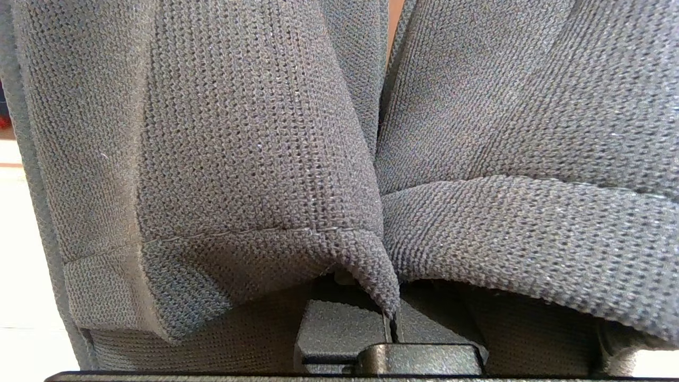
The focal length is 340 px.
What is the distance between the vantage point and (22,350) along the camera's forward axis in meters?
0.639
